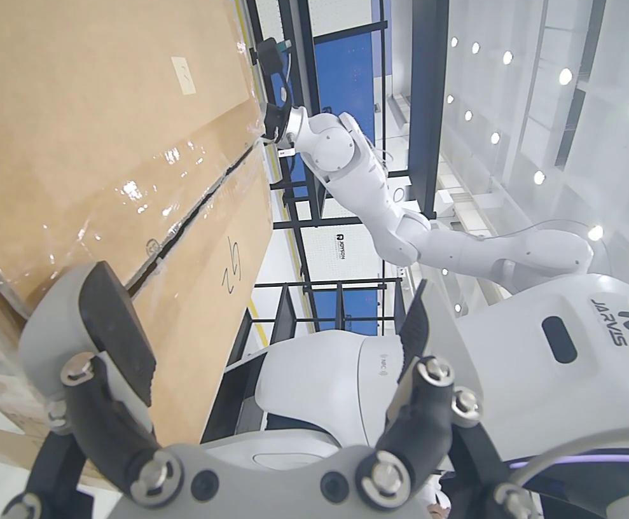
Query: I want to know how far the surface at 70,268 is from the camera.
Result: 0.09m.
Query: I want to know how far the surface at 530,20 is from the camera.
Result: 4.94m.
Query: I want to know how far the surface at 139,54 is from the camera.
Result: 0.14m.
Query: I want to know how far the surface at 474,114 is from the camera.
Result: 5.91m.
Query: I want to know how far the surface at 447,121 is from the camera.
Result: 6.30m.
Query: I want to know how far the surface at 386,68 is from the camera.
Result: 2.55m.
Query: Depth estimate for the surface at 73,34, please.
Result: 0.10m.
